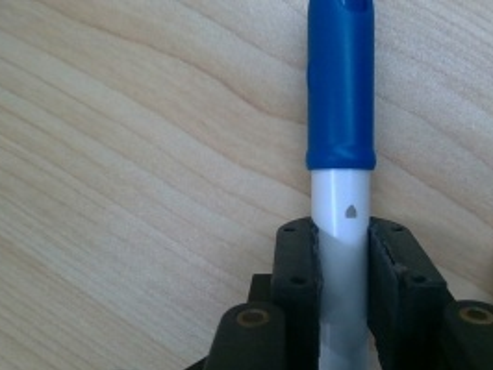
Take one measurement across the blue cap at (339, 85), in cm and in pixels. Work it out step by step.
Physical span ≈ 1.3 cm
Endpoints: (308, 85), (373, 85)
Span in the image = 373 − 308 = 65 px
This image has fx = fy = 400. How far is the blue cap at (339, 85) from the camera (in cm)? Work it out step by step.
Depth = focal length × physical span / span in the image = 400 × 1.3 / 65 = 8.0 cm
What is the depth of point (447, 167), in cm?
10.9
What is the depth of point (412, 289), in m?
0.07
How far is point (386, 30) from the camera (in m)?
0.11
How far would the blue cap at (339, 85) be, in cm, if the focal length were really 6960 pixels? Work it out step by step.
Depth = focal length × physical span / span in the image = 6960 × 1.3 / 65 = 139.2 cm
